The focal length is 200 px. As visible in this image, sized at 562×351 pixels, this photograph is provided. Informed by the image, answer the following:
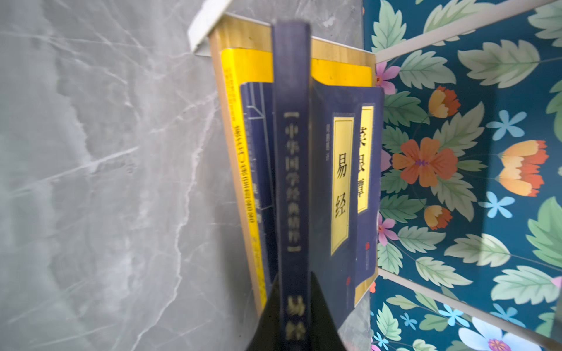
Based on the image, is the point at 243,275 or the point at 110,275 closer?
the point at 110,275

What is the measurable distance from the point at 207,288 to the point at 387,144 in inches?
12.18

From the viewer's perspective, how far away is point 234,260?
17.3cm

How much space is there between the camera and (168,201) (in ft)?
0.441

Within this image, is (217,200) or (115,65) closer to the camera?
(115,65)

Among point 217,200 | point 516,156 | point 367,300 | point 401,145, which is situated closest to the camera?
point 217,200

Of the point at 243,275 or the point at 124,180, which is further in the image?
the point at 243,275

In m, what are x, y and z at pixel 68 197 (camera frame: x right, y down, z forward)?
(-0.118, 0.014, 0.103)

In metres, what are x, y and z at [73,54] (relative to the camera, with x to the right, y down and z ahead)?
(-0.112, -0.054, 0.100)

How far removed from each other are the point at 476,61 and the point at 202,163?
32.4cm

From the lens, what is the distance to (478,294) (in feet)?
0.951

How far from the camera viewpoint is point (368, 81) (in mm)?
189

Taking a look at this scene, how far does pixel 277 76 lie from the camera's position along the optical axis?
5.5 cm

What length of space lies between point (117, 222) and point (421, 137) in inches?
13.81

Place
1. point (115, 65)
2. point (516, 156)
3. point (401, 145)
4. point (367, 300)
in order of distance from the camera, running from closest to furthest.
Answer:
point (115, 65)
point (516, 156)
point (401, 145)
point (367, 300)

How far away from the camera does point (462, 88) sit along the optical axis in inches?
9.92

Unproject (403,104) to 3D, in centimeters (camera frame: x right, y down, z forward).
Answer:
(16.5, -9.2, 30.1)

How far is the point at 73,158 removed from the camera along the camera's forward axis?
10.3 cm

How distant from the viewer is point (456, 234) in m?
0.292

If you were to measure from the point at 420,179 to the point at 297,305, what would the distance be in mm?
315

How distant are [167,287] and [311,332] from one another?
0.125 meters

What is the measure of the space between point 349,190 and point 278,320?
4.45 inches

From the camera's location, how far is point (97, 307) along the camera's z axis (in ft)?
0.375
